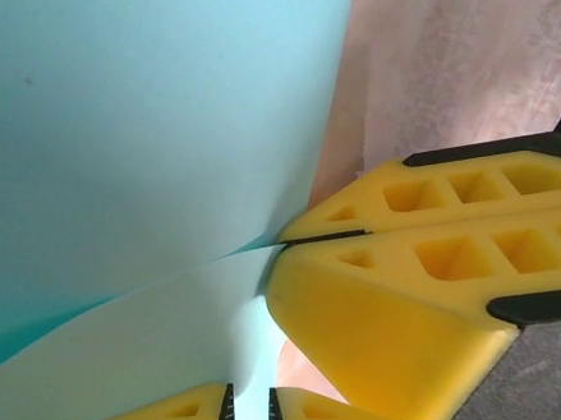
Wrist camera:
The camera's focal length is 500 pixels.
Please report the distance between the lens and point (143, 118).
63 millimetres
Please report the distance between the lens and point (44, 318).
60 millimetres
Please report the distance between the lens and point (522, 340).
71 millimetres
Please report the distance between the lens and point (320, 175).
106 millimetres
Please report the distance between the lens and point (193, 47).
66 millimetres
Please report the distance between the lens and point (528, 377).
76 millimetres
